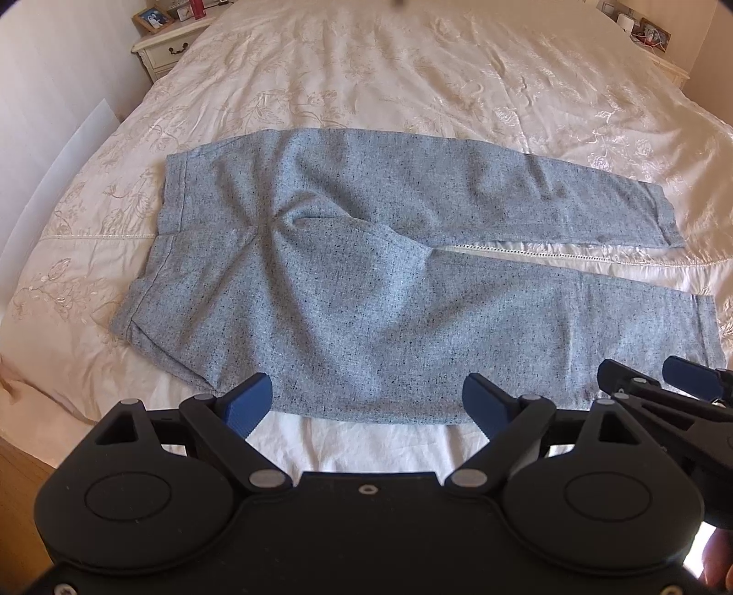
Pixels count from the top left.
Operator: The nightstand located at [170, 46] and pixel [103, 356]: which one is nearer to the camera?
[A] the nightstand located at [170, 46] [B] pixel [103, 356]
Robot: B
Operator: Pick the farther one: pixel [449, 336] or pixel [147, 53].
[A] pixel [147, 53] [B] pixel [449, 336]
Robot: A
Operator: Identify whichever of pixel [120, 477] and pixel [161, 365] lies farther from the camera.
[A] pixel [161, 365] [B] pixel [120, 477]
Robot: A
